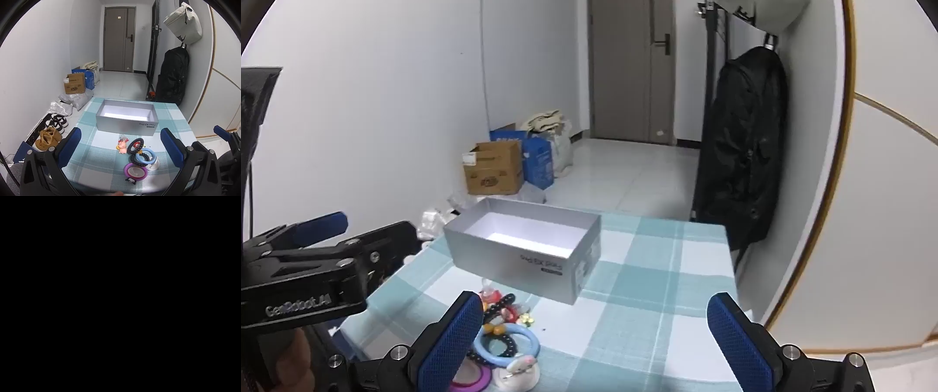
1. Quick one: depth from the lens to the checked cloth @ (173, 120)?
33.3 centimetres
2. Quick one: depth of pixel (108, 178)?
16.0 centimetres
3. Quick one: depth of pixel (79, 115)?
94.9 centimetres
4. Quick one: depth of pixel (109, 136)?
27.1 centimetres
